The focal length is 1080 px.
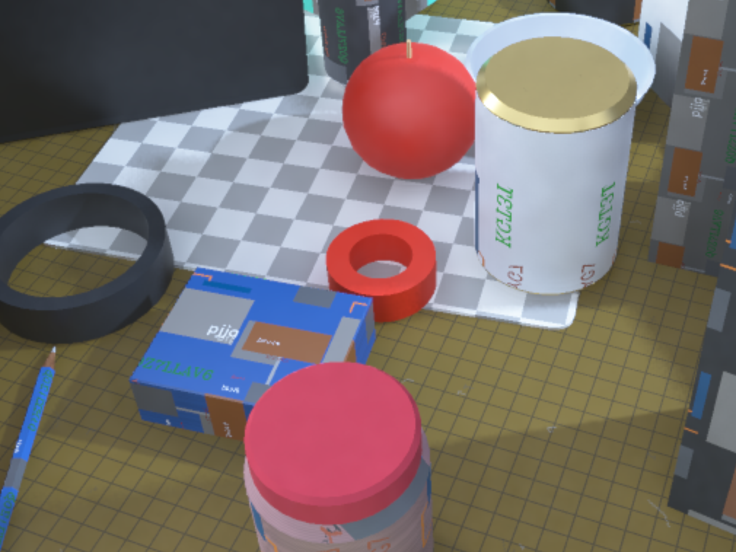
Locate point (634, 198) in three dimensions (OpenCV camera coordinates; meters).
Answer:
(0.148, -0.043, 0.588)

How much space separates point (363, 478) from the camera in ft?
1.168

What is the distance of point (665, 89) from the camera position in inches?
25.30

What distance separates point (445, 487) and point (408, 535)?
0.289ft

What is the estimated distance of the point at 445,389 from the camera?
503 mm

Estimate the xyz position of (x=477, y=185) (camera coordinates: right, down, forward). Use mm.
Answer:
(53, -44, 522)

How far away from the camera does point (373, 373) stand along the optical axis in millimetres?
387

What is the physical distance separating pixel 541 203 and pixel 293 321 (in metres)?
0.126

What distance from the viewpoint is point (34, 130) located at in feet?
2.132

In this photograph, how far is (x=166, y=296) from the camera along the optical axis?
55.8 cm

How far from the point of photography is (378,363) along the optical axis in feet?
1.696

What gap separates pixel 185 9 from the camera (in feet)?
1.934

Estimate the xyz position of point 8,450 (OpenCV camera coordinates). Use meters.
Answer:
(-0.159, 0.077, 0.496)

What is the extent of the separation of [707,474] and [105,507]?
250mm

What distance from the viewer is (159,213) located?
56.4 centimetres
